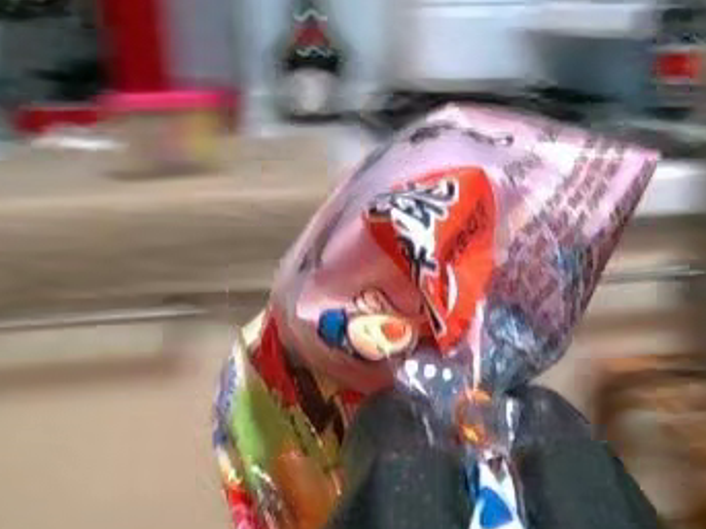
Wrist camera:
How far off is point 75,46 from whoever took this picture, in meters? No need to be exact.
0.96

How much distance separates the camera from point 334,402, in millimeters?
106

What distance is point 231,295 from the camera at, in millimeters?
633

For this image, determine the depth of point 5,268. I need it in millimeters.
600

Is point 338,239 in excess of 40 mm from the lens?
yes

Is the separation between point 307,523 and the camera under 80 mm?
no

